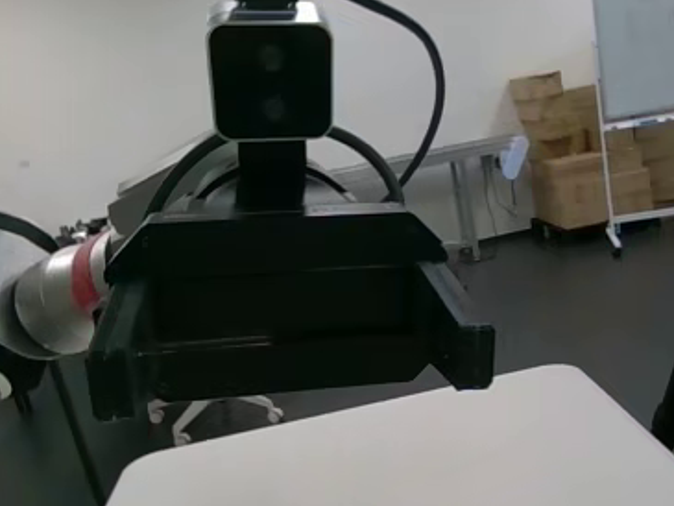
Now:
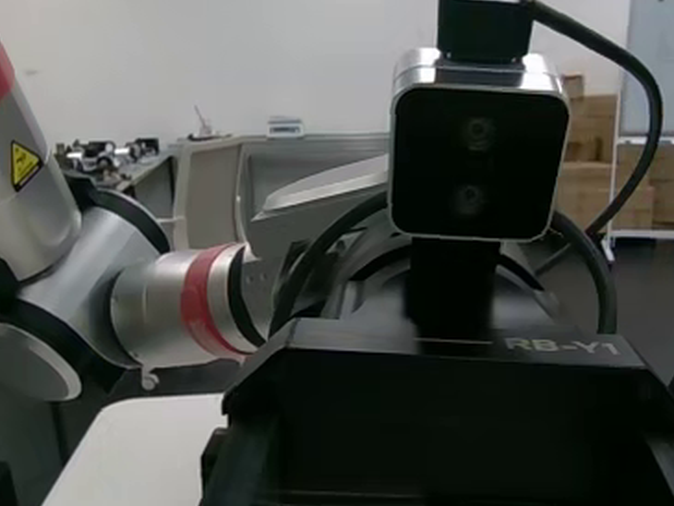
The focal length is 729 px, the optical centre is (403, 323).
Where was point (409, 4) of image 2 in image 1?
[376, 34]
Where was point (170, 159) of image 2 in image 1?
hidden
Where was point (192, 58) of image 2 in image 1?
[177, 123]
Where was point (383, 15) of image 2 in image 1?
[353, 49]
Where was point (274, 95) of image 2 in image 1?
hidden
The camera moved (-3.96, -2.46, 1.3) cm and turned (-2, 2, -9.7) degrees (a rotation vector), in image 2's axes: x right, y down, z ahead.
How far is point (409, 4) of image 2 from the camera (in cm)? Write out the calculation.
Same point in image 1: (376, 34)
Lens distortion: small
Corrected for the turn = (376, 34) rotated by (2, -2, 9.7) degrees = (402, 1)
Parallax in x = 402 - 409 = -7 px, too small to triangulate
Depth ~ 499.9 cm
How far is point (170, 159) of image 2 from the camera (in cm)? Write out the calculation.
Same point in image 1: hidden, so can't triangulate
Depth ~ 496.7 cm
